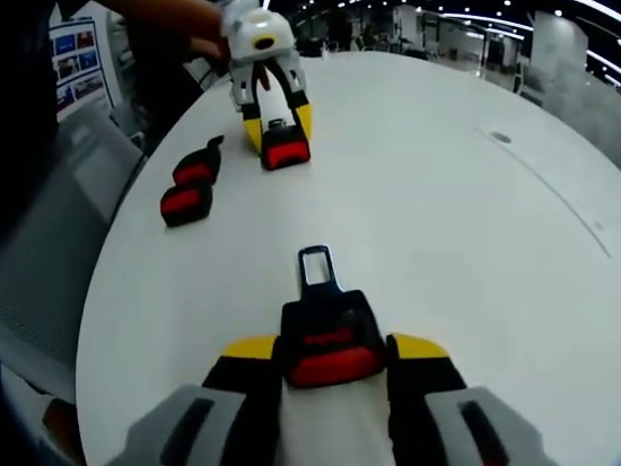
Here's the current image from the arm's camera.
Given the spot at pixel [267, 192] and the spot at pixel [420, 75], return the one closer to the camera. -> the spot at pixel [267, 192]
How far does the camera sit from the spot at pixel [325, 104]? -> about 41.0 cm
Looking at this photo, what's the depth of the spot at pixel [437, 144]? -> about 26.1 cm
